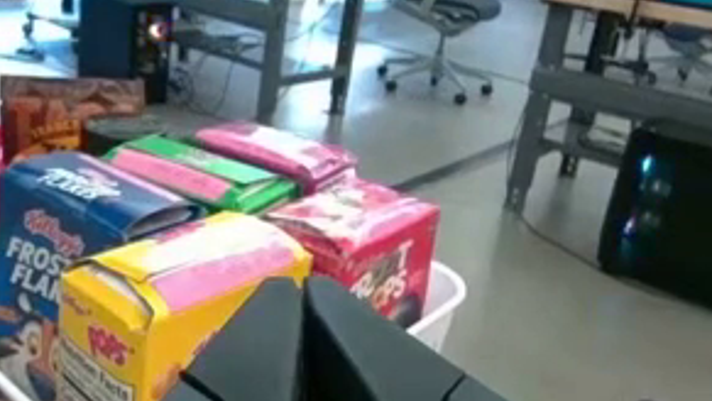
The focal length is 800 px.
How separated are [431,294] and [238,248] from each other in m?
0.132

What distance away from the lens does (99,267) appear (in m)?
0.220

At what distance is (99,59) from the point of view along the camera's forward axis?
314.9cm

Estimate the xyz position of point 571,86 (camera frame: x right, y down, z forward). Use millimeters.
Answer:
(553, -300, 2176)

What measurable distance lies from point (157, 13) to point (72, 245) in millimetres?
3006

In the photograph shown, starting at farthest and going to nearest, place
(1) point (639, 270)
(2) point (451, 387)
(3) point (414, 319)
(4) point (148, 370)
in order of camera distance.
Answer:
1. (1) point (639, 270)
2. (3) point (414, 319)
3. (4) point (148, 370)
4. (2) point (451, 387)

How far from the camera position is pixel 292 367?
0.253ft

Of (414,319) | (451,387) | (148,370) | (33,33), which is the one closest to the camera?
(451,387)

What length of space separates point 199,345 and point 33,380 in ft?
0.324

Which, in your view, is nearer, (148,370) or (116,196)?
(148,370)

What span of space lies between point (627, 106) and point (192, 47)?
1855mm

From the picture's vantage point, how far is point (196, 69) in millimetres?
3413

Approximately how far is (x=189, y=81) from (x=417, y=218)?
3038 millimetres

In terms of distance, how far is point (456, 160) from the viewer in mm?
2855

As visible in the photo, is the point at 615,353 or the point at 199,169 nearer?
the point at 199,169

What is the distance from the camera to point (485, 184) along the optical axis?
273.3 centimetres

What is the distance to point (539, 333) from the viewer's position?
186.1cm

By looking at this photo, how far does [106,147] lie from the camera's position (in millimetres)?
373

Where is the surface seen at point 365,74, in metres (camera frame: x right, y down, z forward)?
(0.033, -0.611, 3.884)

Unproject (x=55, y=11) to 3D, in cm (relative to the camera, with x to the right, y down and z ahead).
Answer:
(-149.6, -94.5, 376.4)

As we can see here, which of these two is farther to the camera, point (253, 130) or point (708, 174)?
point (708, 174)

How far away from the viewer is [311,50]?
3.441 meters

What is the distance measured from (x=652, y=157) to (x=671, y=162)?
4.7 cm
